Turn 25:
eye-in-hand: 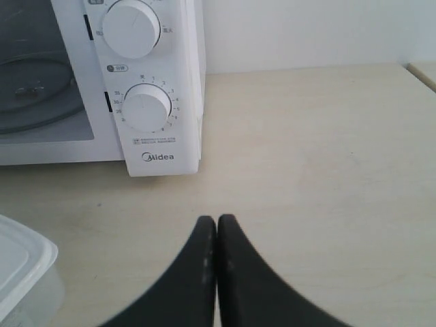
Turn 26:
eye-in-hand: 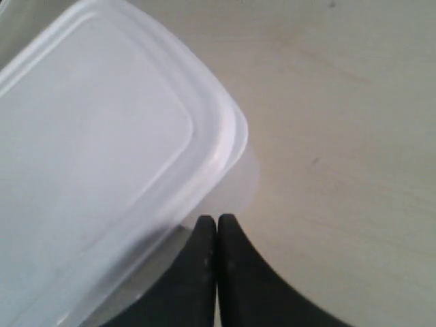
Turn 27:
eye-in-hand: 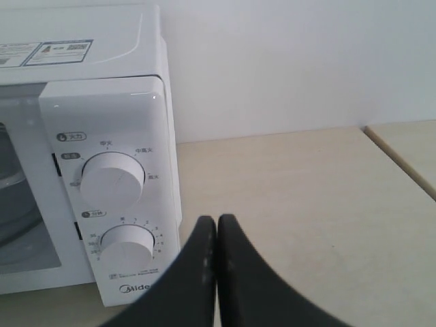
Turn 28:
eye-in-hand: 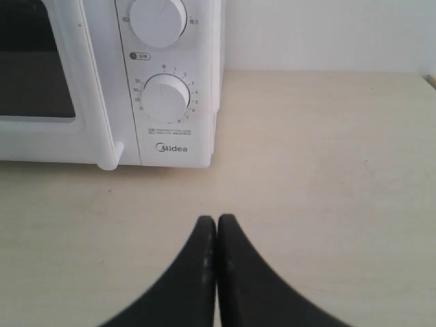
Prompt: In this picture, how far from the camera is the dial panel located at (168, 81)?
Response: ~32.0 cm

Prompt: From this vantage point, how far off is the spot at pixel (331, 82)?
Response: ~64.9 cm

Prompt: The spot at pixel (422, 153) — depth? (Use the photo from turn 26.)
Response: ~15.6 cm

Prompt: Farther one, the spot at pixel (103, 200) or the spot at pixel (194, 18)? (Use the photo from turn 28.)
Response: the spot at pixel (103, 200)

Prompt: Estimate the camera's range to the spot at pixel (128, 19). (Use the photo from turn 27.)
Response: ~40.5 cm

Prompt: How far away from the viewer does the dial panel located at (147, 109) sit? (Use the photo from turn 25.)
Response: ~32.8 cm

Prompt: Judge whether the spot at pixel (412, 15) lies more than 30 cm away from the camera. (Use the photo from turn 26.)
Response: no

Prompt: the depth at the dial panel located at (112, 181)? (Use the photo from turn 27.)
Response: ~25.0 cm

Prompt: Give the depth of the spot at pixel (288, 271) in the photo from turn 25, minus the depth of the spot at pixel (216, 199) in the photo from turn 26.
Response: 11.9 cm

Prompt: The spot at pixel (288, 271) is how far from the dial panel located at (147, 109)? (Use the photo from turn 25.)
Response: ~20.1 cm

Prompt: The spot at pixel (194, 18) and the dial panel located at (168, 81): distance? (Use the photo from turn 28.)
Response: ~6.2 cm

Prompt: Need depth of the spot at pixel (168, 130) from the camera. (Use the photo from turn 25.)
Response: ~36.0 cm

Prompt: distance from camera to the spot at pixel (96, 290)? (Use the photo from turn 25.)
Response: ~29.9 cm

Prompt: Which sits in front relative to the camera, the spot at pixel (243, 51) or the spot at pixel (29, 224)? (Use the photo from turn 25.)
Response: the spot at pixel (29, 224)

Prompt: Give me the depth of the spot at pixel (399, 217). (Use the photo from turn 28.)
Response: ~36.3 cm

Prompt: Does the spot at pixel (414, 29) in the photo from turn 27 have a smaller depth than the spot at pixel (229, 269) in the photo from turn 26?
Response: no

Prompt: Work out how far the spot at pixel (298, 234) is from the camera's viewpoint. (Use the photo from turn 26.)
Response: ~16.1 cm

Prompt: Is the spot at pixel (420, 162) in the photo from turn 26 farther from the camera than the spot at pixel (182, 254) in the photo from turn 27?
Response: yes

